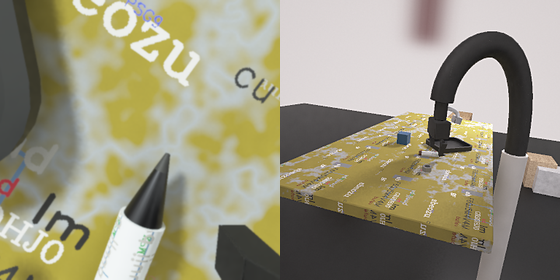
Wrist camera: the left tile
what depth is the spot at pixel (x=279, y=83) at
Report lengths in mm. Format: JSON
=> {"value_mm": 117}
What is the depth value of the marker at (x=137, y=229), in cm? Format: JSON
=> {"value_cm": 10.7}
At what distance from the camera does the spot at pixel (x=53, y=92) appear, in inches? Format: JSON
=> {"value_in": 4.3}
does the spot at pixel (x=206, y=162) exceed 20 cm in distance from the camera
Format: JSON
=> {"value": false}
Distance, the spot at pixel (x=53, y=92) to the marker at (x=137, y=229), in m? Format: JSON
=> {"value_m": 0.054}
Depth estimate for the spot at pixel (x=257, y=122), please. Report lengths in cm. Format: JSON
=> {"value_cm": 12.0}
